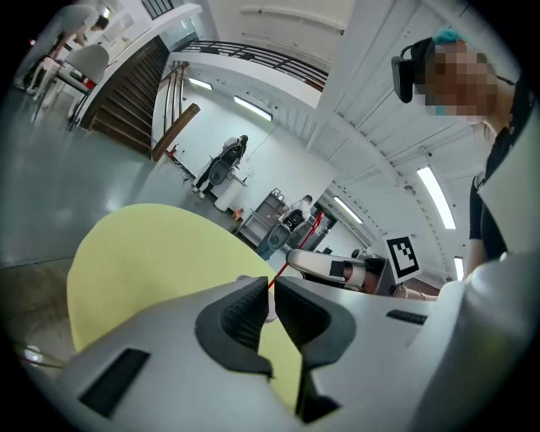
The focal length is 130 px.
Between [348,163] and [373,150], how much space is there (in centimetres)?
82.4

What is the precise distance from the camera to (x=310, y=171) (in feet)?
9.27

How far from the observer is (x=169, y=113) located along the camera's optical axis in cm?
168.4

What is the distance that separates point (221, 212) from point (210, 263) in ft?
7.62

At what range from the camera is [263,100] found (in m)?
2.34

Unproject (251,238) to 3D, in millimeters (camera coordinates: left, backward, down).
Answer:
(396, -2810, 522)

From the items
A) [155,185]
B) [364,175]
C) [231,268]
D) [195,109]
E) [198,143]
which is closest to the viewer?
[231,268]

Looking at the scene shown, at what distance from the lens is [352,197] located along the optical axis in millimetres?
3328

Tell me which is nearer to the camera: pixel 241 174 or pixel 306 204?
pixel 306 204

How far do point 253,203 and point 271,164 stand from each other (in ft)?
3.34

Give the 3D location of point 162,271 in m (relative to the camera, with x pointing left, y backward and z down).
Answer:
(0.176, -0.163, 0.093)

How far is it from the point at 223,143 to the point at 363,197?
3.91 metres

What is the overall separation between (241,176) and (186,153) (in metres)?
1.87

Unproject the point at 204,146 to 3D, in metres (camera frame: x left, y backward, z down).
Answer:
(1.702, -2.892, -1.812)

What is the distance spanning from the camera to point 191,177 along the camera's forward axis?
2.84m

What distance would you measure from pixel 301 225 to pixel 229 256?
1984 millimetres

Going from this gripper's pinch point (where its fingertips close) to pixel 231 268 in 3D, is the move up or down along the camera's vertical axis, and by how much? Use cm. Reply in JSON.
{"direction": "down", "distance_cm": 9.6}

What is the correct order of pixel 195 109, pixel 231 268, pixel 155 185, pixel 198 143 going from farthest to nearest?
pixel 198 143 → pixel 195 109 → pixel 155 185 → pixel 231 268

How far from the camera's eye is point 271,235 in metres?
2.24

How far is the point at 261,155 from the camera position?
2852mm

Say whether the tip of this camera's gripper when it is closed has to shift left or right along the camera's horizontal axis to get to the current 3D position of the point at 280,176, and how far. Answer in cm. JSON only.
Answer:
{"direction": "right", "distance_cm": 24.6}

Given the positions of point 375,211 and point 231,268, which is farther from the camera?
point 375,211

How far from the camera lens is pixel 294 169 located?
2831 millimetres

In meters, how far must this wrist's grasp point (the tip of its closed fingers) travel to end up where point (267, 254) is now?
2.20

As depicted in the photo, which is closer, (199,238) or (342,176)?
(199,238)

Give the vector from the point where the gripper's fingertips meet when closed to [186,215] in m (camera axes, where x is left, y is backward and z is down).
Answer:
(0.286, -0.275, -0.052)

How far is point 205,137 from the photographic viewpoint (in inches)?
113.85
